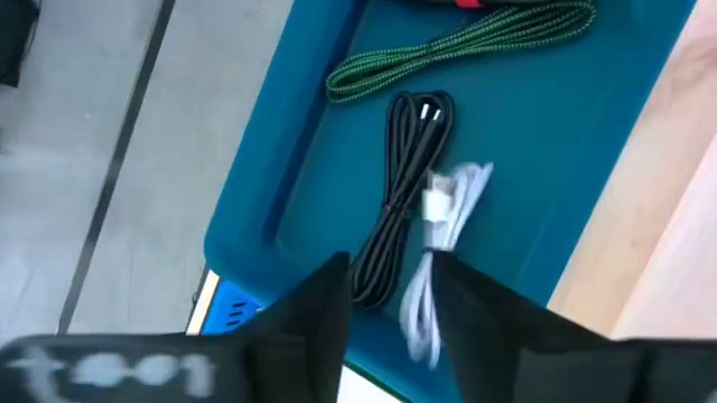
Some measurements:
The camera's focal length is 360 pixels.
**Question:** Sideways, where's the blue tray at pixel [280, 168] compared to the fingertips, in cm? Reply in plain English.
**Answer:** Should be 6.7 centimetres to the left.

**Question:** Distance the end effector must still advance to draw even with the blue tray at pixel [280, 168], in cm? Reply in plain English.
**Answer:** 15.1 centimetres or so.

